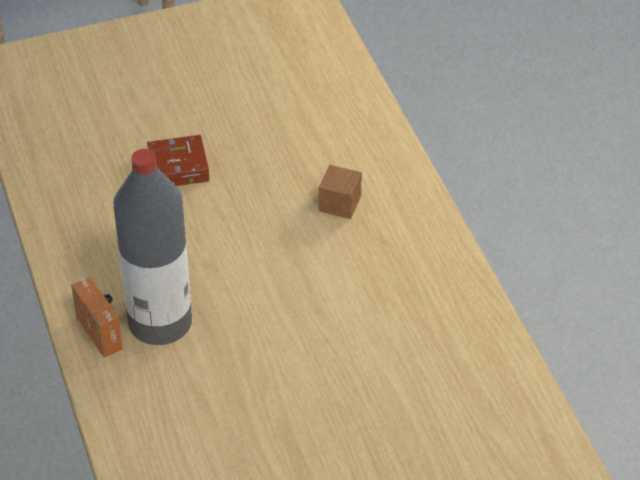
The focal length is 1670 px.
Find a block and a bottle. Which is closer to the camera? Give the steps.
Block: pixel (340, 191), depth ≈ 238.6 cm
Bottle: pixel (153, 253), depth ≈ 212.2 cm
Compare the depths: 212.2 < 238.6
Answer: bottle
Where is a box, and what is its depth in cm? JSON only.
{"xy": [181, 159], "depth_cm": 246.1}
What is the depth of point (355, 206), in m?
2.427
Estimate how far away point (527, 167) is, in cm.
375.1
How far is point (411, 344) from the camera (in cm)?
225.8
